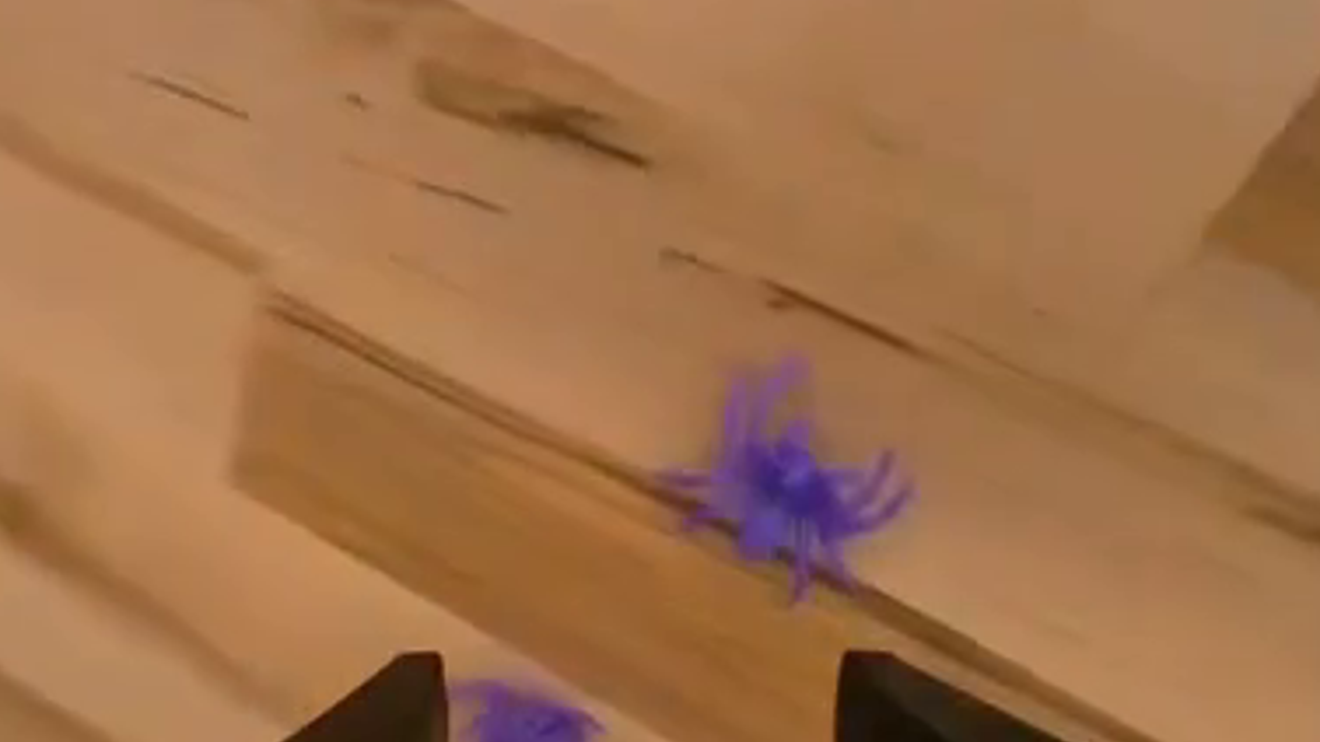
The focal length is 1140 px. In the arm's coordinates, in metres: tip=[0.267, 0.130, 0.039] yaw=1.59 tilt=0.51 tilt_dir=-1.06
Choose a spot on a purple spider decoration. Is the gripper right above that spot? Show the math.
Purple spider decoration: at (796, 505)
Spot straight below the gripper: (802, 461)
Gap right in the picture ≈ 0.000 m
Gap up in the picture ≈ -0.007 m
Picture right, in the arm's axes = (cos(yaw), sin(yaw)) = (cos(1.59), sin(1.59)) = (-0.019, 1.000)
Picture up, in the arm's axes = (-sin(yaw), cos(yaw)) = (-1.000, -0.019)
Move = gap right * picture right + gap up * picture up = 0.000 * (-0.019, 1.000) + (-0.007) * (-1.000, -0.019) = (0.007, 0.000) m
New position = tip + move = (0.267, 0.130) + (0.007, 0.000) = (0.274, 0.130) m
Length of the move = sqrt(0.007^2 + 0.000^2) = 0.007 m
Lined up (within 0.02 m)? 0.007 < 0.02, so yes
